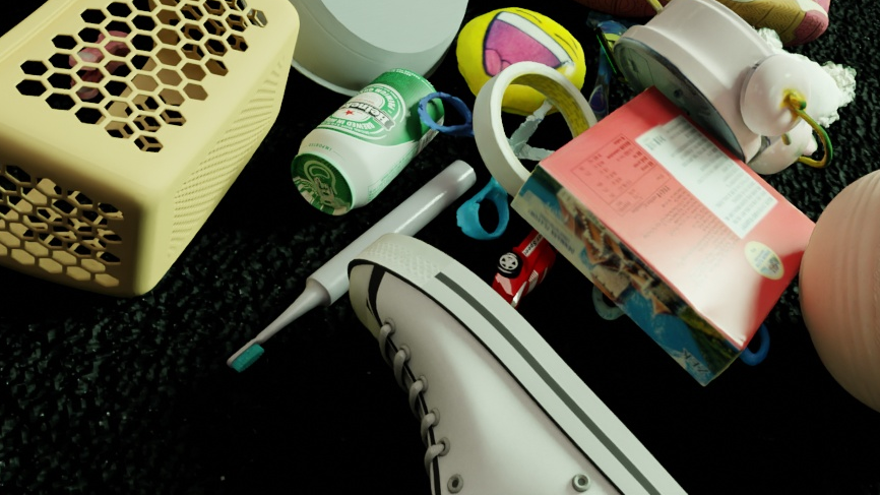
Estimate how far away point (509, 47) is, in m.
0.64
